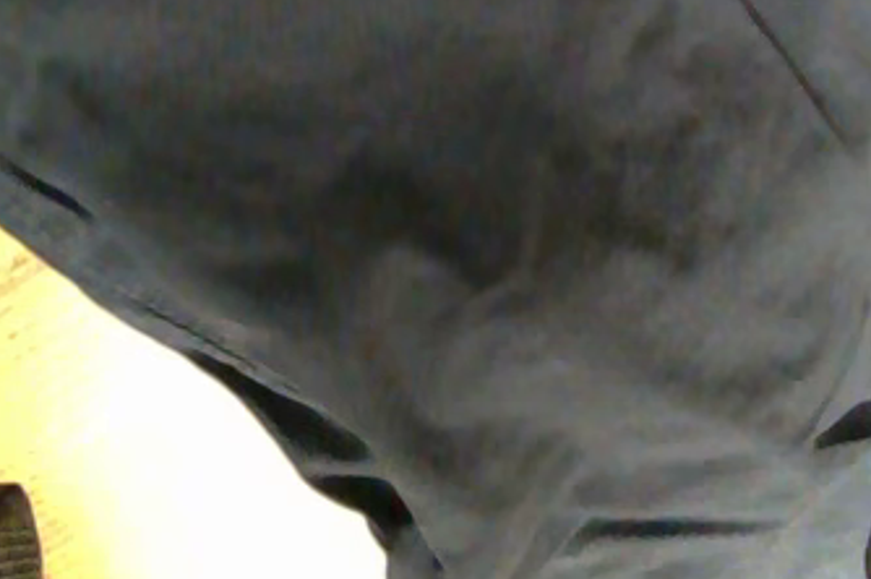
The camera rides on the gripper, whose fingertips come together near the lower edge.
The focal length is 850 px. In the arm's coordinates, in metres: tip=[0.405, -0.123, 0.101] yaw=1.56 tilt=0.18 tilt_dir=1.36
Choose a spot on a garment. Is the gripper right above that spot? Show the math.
Garment: at (658, 129)
Where the gripper would land: (386, 288)
Offset right in the picture ≈ 0.053 m
Offset up in the picture ≈ 0.023 m
Picture right, in the arm's axes = (cos(yaw), sin(yaw)) = (cos(1.56), sin(1.56)) = (0.011, 1.000)
Picture up, in the arm's axes = (-sin(yaw), cos(yaw)) = (-1.000, 0.011)
Move = offset right * picture right + offset up * picture up = 0.053 * (0.011, 1.000) + 0.023 * (-1.000, 0.011) = (-0.022, 0.053) m
Goal = tip + move = (0.405, -0.123) + (-0.022, 0.053) = (0.383, -0.070) m
Distance to move = sqrt((-0.022)^2 + 0.053^2) = 0.057 m
Lined up (within 0.02 m)? 0.057 >= 0.02, so no
